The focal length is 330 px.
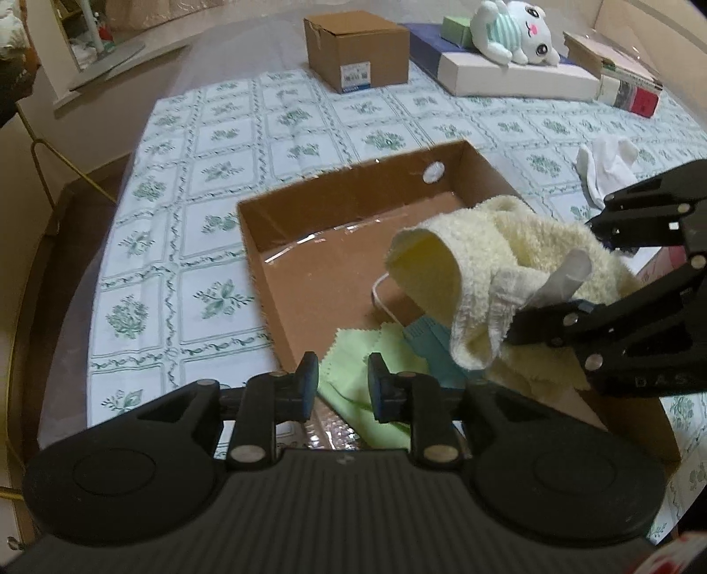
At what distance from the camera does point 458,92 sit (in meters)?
0.44

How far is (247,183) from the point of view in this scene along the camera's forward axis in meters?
0.34

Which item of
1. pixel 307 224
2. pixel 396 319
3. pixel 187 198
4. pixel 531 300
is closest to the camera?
pixel 531 300

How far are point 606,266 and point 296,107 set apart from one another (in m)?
0.43

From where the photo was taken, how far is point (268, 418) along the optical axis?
74mm

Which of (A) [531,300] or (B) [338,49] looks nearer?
(A) [531,300]

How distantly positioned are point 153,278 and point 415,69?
53.9 centimetres

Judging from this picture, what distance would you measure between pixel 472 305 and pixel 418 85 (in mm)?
464

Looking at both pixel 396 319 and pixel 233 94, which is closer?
pixel 396 319

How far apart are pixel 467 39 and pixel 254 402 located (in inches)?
24.11

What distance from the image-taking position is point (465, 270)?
0.13m

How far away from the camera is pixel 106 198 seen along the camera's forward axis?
1.12 meters

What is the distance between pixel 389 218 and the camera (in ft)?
0.98

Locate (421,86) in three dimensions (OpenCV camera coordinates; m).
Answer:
(0.124, -0.312, 0.459)

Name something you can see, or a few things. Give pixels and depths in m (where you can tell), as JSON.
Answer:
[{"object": "tablecloth", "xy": [212, 168], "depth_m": 0.359}, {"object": "teal mask", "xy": [427, 340], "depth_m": 0.223}, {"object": "green cloth", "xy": [355, 355], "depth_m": 0.231}, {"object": "box", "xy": [265, 283]}, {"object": "white sock", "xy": [606, 166], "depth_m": 0.301}]

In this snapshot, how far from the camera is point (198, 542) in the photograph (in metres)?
0.04

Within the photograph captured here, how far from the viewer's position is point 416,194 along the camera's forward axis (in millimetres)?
303

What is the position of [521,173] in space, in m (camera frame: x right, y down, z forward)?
(0.213, -0.127, 0.342)
